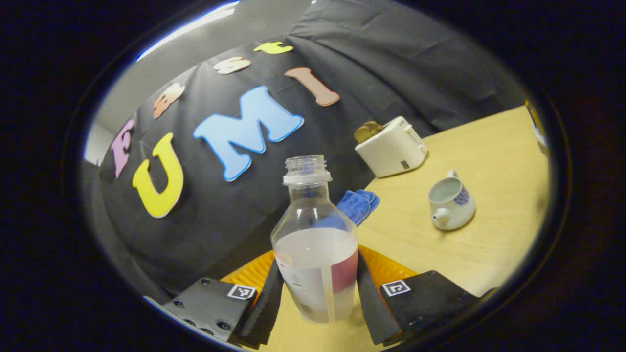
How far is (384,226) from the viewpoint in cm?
32.0

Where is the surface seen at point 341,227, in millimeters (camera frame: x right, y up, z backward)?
(18, -36, -95)

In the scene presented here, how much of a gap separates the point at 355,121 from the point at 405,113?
231mm

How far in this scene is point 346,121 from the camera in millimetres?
627

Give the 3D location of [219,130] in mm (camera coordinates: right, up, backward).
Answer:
(-354, 203, -487)

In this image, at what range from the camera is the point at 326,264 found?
0.082 m

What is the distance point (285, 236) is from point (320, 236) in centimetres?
2.3

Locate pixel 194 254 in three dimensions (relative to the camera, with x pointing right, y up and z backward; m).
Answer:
(-0.461, -0.336, -0.404)

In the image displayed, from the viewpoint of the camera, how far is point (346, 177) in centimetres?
58.9

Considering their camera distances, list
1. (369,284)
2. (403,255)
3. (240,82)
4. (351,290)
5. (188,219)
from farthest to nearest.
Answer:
(240,82), (188,219), (403,255), (351,290), (369,284)

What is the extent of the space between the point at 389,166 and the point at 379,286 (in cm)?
48.0

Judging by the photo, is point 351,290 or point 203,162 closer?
point 351,290

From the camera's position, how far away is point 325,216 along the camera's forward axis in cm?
9.7

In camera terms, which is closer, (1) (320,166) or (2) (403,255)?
(1) (320,166)

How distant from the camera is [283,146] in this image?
0.539 m

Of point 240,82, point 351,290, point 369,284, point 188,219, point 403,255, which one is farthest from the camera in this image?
point 240,82

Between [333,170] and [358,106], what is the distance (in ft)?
1.298

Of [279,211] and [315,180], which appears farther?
[279,211]

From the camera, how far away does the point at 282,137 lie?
54.3 centimetres

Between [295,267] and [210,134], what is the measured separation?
1.973 feet

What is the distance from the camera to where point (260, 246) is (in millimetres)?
484

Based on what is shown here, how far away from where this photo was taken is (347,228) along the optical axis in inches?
3.84

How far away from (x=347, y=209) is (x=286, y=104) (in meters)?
0.512
